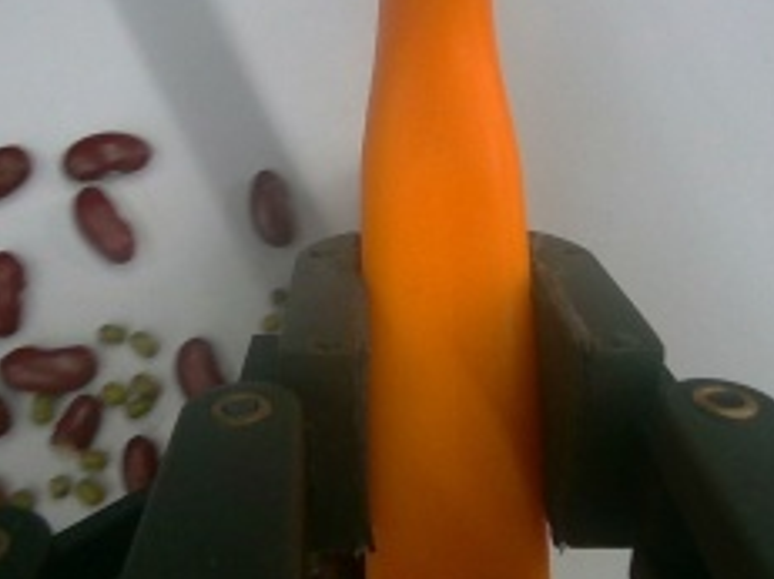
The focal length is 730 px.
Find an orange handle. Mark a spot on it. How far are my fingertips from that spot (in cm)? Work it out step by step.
Where the fingertips would meet: pixel (441, 360), depth ≈ 11.2 cm
Orange handle: pixel (457, 563), depth ≈ 8.1 cm
Ahead = object depth − fingertip depth = 8.1 − 11.2 = -3.1 cm
Right of the fingertips ≈ -0.1 cm
Down from the fingertips ≈ 2.0 cm
Total distance = √(ahead² + right² + down²) = √((-3.1)² + (-0.1)² + 2.0²) = 3.7 cm
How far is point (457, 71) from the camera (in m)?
0.081
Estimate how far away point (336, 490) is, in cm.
7.8
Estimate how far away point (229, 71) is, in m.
0.155
